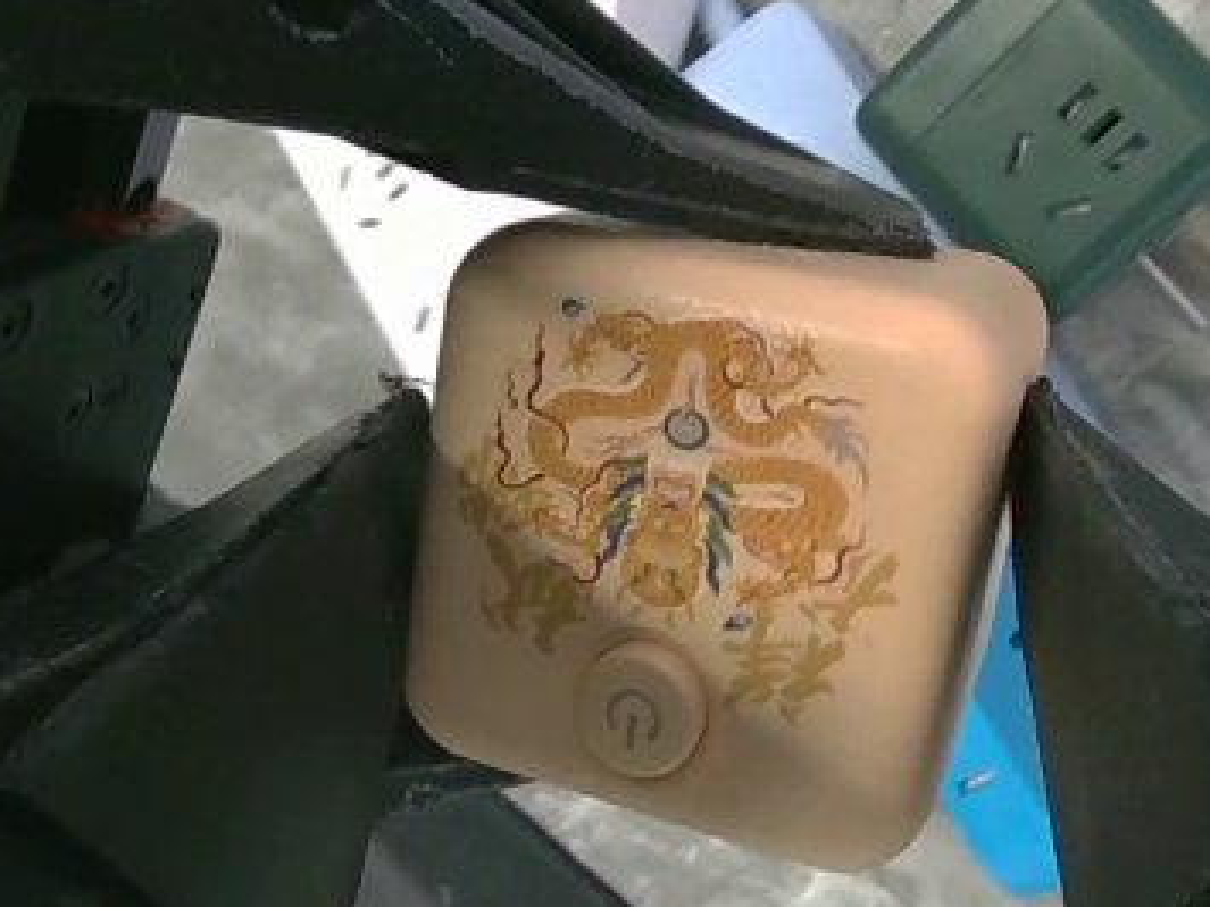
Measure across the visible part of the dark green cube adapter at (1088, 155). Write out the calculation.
True span ≈ 5.7 cm
Edges: (946, 14), (1166, 233)
Span in the image = √((1166 - 946)² + (233 - 14)²) = 310 px
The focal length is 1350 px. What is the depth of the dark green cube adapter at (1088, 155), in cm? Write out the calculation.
Distance from the camera = focal length · true span / span in the image = 1350 · 5.7 / 310 = 24.8 cm
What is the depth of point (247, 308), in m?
0.393
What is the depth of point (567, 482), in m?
0.129
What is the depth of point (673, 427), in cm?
12.6
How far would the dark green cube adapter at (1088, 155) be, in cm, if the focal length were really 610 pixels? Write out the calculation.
Distance from the camera = focal length · true span / span in the image = 610 · 5.7 / 310 = 11.2 cm
